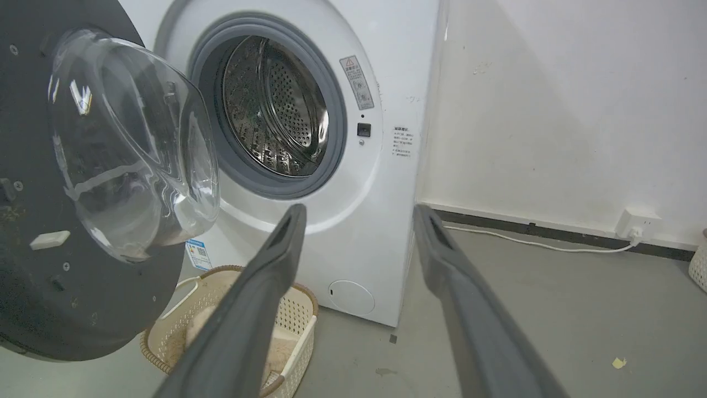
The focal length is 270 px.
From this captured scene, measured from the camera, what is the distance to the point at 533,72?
76.2 cm

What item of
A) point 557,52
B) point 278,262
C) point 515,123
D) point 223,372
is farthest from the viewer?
point 515,123

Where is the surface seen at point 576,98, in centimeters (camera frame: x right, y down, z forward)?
(64.0, -27.6, 75.5)

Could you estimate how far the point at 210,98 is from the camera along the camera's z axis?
55.6 cm

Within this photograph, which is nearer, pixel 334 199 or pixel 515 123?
pixel 334 199

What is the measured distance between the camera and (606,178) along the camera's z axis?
2.683 feet

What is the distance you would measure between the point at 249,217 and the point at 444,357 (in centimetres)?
54.4

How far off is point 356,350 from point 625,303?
74.8cm

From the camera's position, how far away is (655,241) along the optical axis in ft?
2.72

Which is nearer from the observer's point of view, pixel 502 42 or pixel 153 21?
pixel 153 21

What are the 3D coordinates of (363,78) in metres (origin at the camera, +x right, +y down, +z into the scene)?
(0.017, -0.178, 0.414)

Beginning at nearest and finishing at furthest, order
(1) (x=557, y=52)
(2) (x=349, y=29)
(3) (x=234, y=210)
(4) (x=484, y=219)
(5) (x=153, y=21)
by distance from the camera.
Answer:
(2) (x=349, y=29)
(5) (x=153, y=21)
(3) (x=234, y=210)
(1) (x=557, y=52)
(4) (x=484, y=219)

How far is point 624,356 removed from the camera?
1.904 feet

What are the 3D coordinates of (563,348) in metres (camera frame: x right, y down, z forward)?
(0.492, 0.356, 0.609)

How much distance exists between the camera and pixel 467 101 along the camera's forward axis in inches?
33.55

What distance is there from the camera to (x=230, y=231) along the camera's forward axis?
0.66 meters

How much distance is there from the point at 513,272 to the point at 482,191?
0.951 feet

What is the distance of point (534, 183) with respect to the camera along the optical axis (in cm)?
89.6

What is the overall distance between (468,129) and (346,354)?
0.75 metres

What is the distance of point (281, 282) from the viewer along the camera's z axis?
85mm

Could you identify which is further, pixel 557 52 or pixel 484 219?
pixel 484 219

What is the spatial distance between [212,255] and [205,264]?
0.214 ft

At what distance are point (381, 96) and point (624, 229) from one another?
97.8 centimetres
